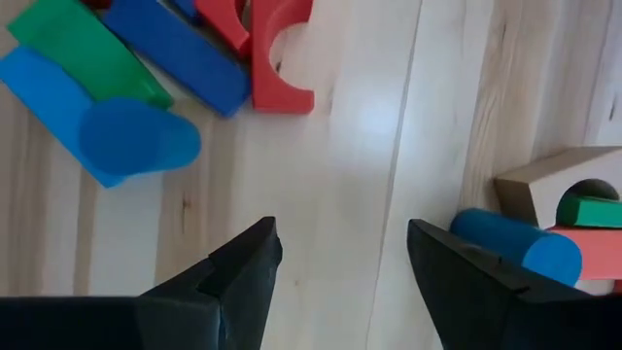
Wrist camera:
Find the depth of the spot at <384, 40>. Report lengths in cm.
That's 18.2 cm.
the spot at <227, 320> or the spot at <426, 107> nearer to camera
The spot at <227, 320>, by the look of it.
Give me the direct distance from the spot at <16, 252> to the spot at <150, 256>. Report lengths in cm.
Close to 7.1 cm.
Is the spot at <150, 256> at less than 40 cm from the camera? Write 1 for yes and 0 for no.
1
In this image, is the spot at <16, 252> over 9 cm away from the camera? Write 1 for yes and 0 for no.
1
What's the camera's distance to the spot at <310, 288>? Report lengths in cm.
19.4 cm.
